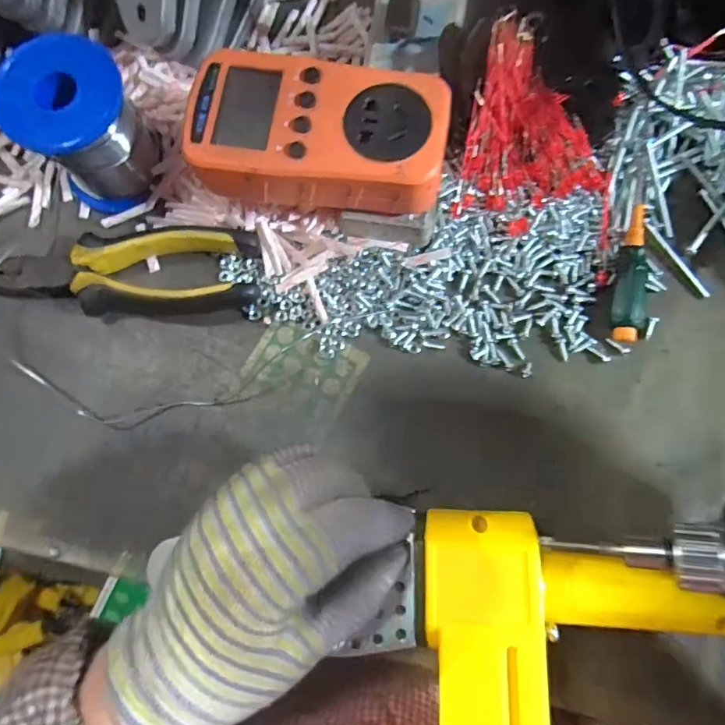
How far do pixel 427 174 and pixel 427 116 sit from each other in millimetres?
28

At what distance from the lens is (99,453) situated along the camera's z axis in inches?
10.28

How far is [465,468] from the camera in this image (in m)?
0.26

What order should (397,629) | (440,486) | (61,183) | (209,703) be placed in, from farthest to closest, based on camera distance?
1. (61,183)
2. (440,486)
3. (397,629)
4. (209,703)

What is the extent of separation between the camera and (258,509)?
0.596ft

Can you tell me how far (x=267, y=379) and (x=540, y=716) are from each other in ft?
0.64

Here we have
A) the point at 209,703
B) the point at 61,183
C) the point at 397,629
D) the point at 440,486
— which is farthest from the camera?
the point at 61,183

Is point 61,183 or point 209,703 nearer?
point 209,703

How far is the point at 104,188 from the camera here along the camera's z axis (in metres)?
0.29

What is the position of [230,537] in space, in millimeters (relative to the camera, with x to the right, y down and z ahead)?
(-48, 63, 174)

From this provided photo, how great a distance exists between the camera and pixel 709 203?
283 mm

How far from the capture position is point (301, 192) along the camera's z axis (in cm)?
23.9

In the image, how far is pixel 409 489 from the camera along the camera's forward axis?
0.25m

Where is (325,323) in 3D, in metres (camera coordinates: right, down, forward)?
(-0.021, -0.022, 0.271)

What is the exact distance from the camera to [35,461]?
10.22 inches

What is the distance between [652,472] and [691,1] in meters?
0.27

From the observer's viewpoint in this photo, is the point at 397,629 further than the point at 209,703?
Yes

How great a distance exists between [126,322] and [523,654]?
25.7 centimetres

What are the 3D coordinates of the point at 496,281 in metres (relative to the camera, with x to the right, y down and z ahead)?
(0.077, -0.046, 0.277)

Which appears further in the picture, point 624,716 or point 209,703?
point 624,716

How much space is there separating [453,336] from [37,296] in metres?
0.24

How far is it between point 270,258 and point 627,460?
22.4cm

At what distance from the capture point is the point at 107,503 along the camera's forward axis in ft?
0.83
